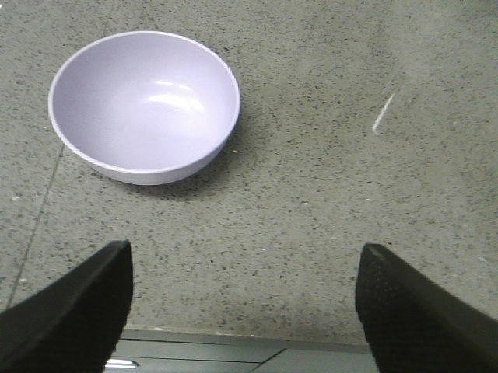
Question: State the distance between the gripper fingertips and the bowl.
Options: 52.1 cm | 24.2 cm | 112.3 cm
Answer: 24.2 cm

